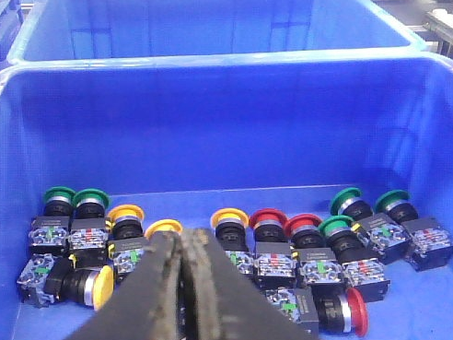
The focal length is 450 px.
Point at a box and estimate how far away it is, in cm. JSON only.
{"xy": [99, 17], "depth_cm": 69.9}
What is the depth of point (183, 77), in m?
0.432
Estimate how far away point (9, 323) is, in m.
0.362
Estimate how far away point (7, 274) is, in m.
0.366
